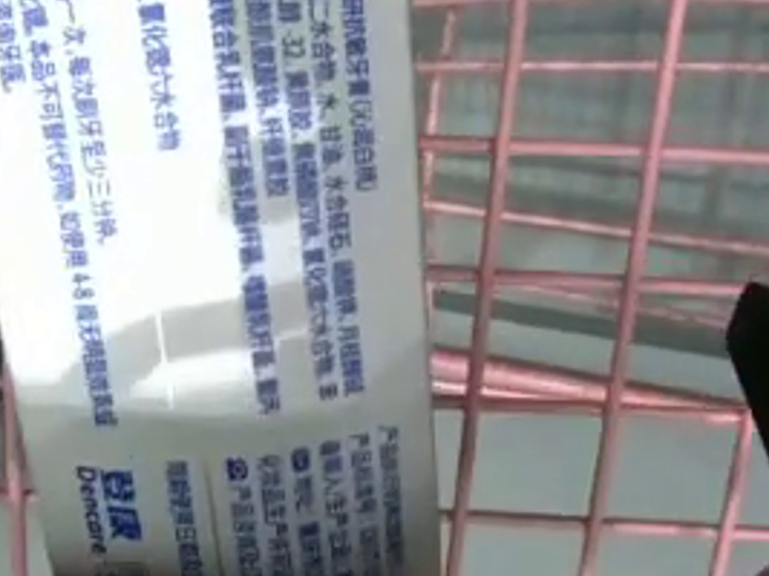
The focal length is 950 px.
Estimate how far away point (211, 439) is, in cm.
9.0
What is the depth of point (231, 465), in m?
0.091
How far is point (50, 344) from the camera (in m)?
0.088
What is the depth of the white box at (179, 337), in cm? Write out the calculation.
Real span ≈ 4.0 cm
Opposite edges: (3, 350), (428, 320)
Span in pixels = √((428 − 3)² + (350 − 320)²) = 426 px
Distance = focal length × real span ÷ span in pixels = 950 × 4.0 ÷ 426 = 8.9 cm
